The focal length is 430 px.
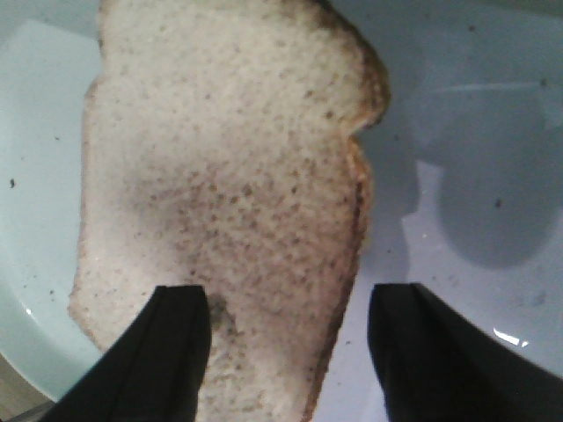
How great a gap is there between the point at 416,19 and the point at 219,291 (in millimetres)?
98

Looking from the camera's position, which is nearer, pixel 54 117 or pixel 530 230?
pixel 530 230

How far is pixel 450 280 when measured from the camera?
0.14m

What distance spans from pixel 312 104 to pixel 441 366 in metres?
0.06

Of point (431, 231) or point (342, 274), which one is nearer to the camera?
point (342, 274)

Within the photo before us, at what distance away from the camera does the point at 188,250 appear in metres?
0.13

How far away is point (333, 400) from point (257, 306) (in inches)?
2.46

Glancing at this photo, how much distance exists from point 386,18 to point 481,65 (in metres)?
0.03

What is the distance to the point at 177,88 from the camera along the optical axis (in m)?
0.12

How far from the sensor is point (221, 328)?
13.0cm

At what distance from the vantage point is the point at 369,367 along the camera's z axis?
151 mm

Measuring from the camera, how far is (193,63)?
4.70 inches

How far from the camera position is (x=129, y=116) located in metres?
0.14

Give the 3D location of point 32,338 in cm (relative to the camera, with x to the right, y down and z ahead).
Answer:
(-12.1, 6.7, 21.5)

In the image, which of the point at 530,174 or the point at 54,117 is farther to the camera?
the point at 54,117

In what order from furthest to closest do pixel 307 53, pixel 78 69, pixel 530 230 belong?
pixel 78 69, pixel 530 230, pixel 307 53

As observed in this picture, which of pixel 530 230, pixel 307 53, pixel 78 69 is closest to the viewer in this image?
pixel 307 53

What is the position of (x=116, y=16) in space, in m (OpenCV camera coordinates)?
(-0.048, -0.055, 0.130)

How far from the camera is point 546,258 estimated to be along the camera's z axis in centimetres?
12.2

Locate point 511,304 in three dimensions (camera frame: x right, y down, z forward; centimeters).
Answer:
(6.8, 3.0, 12.8)

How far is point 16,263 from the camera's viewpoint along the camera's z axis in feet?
0.72

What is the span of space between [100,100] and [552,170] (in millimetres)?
136

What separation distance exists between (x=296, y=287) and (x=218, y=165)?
40mm
